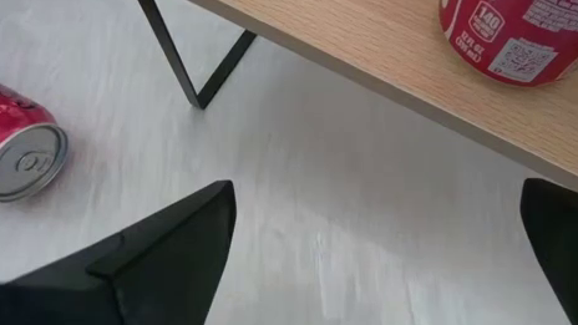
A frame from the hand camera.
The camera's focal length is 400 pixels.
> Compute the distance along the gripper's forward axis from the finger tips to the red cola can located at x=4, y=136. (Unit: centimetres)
11.5 cm.
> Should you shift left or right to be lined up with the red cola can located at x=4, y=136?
Left.
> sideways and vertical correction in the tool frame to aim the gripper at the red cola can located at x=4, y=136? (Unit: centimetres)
Left by 20.3 cm; down by 2.3 cm.
